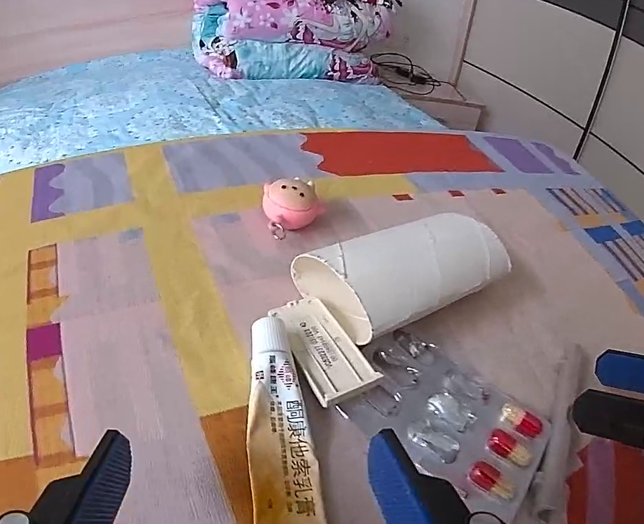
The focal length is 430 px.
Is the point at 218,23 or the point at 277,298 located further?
the point at 218,23

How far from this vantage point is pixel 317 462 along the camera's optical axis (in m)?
0.135

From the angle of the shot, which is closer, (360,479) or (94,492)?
(94,492)

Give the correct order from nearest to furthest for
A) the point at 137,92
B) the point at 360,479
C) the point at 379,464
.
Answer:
the point at 379,464 → the point at 360,479 → the point at 137,92

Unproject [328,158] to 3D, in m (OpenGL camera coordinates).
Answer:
(0.006, 0.074, -0.302)

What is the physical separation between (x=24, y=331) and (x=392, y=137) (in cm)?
30.7

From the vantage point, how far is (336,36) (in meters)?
1.322

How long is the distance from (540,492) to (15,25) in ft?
6.091

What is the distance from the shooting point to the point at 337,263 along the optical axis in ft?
0.565

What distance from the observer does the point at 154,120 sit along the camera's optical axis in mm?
946

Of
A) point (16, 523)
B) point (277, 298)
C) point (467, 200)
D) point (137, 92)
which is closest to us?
point (16, 523)

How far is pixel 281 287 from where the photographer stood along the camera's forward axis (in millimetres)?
197

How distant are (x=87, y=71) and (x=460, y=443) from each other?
1.637m

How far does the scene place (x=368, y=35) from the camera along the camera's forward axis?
1374 mm

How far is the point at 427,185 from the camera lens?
0.302m

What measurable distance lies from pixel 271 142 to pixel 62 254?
0.171 meters

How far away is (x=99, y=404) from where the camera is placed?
0.441 ft

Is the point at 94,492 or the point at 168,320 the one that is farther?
the point at 168,320

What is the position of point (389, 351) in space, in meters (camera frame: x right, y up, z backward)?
(0.028, -0.036, -0.174)

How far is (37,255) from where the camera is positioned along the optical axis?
0.598ft

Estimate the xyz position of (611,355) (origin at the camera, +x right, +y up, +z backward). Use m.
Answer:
(0.150, -0.039, -0.180)

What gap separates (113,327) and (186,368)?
0.038 metres

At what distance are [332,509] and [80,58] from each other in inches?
69.88
